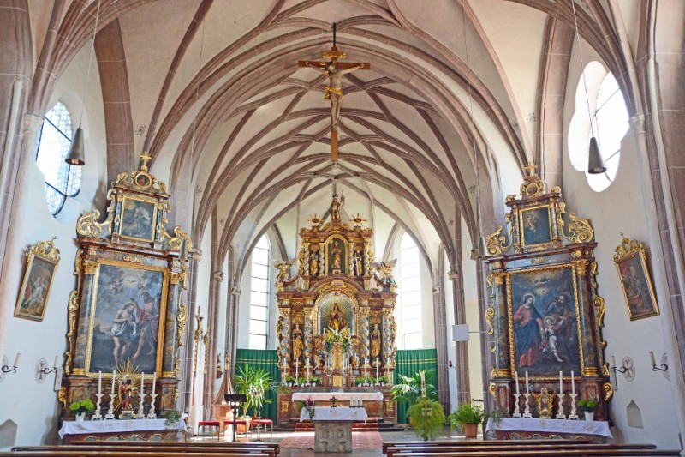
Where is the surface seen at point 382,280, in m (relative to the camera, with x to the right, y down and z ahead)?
(1.74, 2.28, 27.12)

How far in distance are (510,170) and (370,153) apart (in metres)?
9.17

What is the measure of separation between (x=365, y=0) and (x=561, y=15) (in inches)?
198

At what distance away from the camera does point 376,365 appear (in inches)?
1004

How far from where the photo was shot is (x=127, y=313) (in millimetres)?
14242

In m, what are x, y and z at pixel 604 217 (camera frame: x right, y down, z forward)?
(5.67, -0.24, 13.43)

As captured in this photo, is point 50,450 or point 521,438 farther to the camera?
point 521,438

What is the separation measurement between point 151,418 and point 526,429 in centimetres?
830

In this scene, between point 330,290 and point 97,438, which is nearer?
point 97,438

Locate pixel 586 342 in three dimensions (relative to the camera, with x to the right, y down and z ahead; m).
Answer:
(5.38, 2.52, 13.70)

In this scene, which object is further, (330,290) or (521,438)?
(330,290)

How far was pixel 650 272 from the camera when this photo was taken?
11.3m

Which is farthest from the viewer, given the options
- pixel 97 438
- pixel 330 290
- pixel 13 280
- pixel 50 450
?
pixel 330 290

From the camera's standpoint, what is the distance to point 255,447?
30.8 feet

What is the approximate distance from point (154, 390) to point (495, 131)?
10521 mm

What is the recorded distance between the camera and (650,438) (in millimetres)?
11523

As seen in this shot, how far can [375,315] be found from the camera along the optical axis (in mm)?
26406

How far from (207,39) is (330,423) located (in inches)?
379

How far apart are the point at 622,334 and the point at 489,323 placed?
338 centimetres

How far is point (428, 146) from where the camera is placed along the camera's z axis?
20750 mm

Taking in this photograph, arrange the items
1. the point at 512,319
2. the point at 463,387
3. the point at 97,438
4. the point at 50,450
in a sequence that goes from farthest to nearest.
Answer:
1. the point at 463,387
2. the point at 512,319
3. the point at 97,438
4. the point at 50,450

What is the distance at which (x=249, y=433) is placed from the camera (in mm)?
20297

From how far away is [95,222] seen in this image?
548 inches
